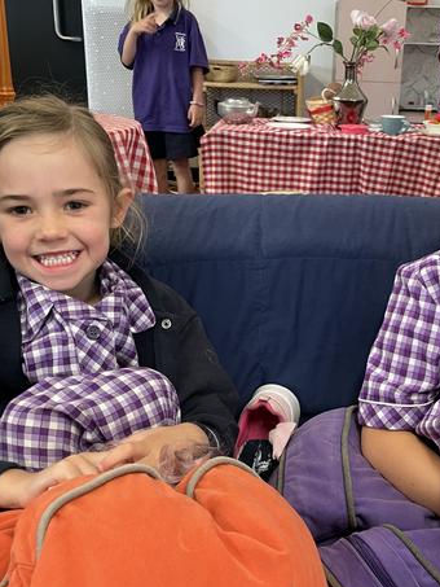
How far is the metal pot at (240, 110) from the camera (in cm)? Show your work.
Opposite edges: (217, 110), (258, 110)
Real span ~ 16.4 cm
Apparent span = 258 - 217 = 41 px
Focal length ~ 710 px
Distance from the camera = focal length * real span / apparent span = 710 * 16.4 / 41 = 284.0 cm
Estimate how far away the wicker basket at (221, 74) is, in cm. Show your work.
Opposite edges: (207, 73), (238, 74)
Real span ~ 21.7 cm
Apparent span = sqrt((238 - 207)**2 + (74 - 73)**2) = 31 px
Distance from the camera = focal length * real span / apparent span = 710 * 21.7 / 31 = 497.0 cm
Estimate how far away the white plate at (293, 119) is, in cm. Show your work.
Opposite edges: (270, 119), (311, 120)
Real span ~ 17.2 cm
Apparent span = sqrt((311 - 270)**2 + (120 - 119)**2) = 41 px
Distance from the camera = focal length * real span / apparent span = 710 * 17.2 / 41 = 297.9 cm
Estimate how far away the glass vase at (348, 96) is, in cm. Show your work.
Opposite edges: (350, 60), (350, 124)
Real span ~ 25.9 cm
Apparent span = 124 - 60 = 64 px
Distance from the camera = focal length * real span / apparent span = 710 * 25.9 / 64 = 287.3 cm
